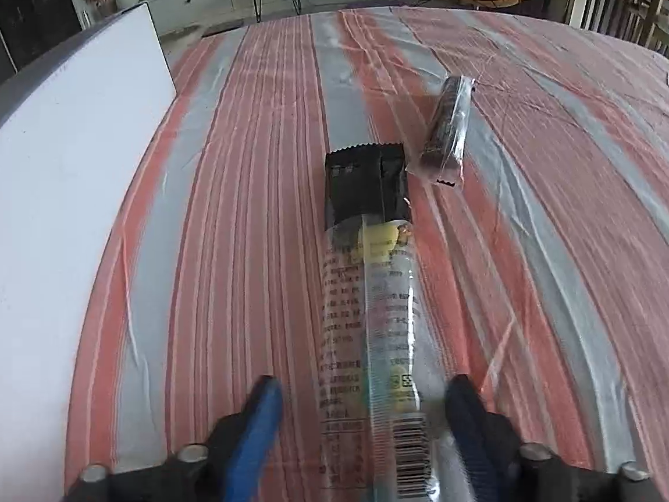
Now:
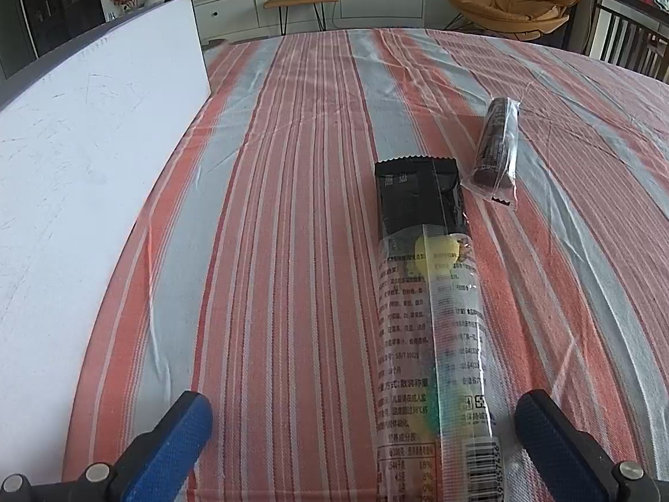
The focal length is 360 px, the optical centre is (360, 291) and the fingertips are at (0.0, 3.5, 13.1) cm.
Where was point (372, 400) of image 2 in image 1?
[317, 381]
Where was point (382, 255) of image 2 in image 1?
[326, 246]
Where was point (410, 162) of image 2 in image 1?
[358, 151]
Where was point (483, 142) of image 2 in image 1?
[432, 124]
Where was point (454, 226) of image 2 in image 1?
[393, 214]
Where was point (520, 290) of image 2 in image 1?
[462, 270]
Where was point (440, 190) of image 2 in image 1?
[382, 179]
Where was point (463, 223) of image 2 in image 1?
[404, 209]
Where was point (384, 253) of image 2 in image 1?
[327, 244]
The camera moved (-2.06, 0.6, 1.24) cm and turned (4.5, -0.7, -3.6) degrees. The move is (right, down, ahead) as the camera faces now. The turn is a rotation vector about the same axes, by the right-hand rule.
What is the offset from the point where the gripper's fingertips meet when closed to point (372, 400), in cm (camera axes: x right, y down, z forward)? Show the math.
Match in image 1: (317, 381)
Lens distortion: small
Corrected for the turn = (317, 381) rotated by (-4.5, 0.7, 3.6) degrees = (314, 409)
Parallax in x = 314 - 372 = -58 px
Pixels from centre = 314 - 360 = -46 px
Depth = (focal length · move right - pixels from centre · move ahead) / parallax = (360 · (-2.06) - (-46) · 1.24) / (-58) = (-741.6 - (-57.04)) / (-58) = -684.56 / (-58) = 11.8 cm
Right of the camera = (x - centre x) · depth / focal length = (372 - 360) · 11.8 / 360 = 0.4 cm
Down from the camera = (y - centre y) · depth / focal length = (400 - 291) · 11.8 / 360 = 3.6 cm
From the fingertips = (right, down, depth) - fingertips = (0.4, 3.6, 11.8) - (0.0, 3.5, 13.1) = (0.4, 0.1, -1.3) cm
Between the fingers? yes
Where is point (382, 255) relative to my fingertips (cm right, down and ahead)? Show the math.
Match in image 1: (326, 246)
Lens distortion: small
Corrected for the turn = (326, 246) rotated by (-4.5, 0.7, 3.6) degrees = (333, 273)
Parallax in x = 333 - 382 = -49 px
Pixels from centre = 333 - 360 = -27 px
Depth = (focal length · move right - pixels from centre · move ahead) / parallax = (360 · (-2.06) - (-27) · 1.24) / (-49) = (-741.6 - (-33.48)) / (-49) = -708.12 / (-49) = 14.5 cm
Right of the camera = (x - centre x) · depth / focal length = (382 - 360) · 14.5 / 360 = 0.9 cm
Down from the camera = (y - centre y) · depth / focal length = (255 - 291) · 14.5 / 360 = -1.4 cm
From the fingertips = (right, down, depth) - fingertips = (0.9, -1.4, 14.5) - (0.0, 3.5, 13.1) = (0.9, -4.9, 1.4) cm
Between the fingers? no
